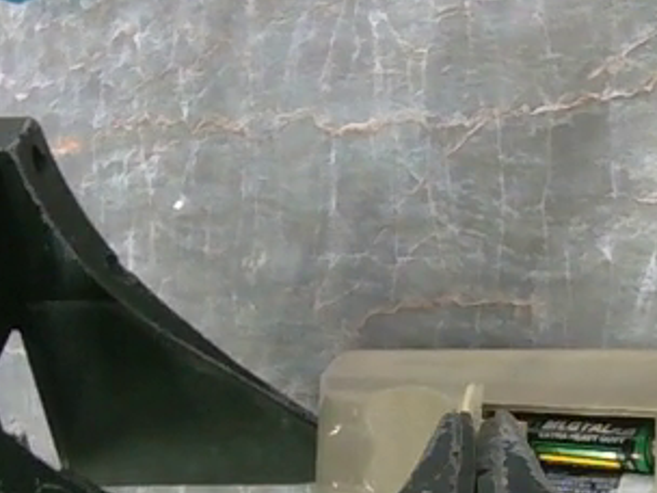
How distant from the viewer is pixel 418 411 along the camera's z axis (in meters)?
0.219

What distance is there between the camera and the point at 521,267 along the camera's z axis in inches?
8.93

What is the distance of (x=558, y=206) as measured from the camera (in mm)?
221

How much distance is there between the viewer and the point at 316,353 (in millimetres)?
280

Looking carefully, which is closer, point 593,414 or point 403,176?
point 593,414

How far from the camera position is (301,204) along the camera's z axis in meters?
0.294

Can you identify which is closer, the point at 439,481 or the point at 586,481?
the point at 439,481

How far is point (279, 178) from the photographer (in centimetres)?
30.3

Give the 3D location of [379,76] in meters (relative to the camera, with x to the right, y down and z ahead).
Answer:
(0.016, -0.048, 0.274)

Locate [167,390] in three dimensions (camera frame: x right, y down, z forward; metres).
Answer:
(-0.039, 0.036, 0.242)

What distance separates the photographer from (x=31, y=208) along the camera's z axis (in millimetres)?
225

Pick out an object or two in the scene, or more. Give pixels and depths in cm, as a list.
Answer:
- batteries (593, 459): 18.3 cm

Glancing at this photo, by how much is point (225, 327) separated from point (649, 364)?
0.165 metres

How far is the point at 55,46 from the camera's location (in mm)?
428

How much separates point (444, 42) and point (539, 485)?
6.79 inches

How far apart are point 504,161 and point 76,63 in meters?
0.234

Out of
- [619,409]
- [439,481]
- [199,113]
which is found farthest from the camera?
[199,113]

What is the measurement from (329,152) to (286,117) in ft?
0.082
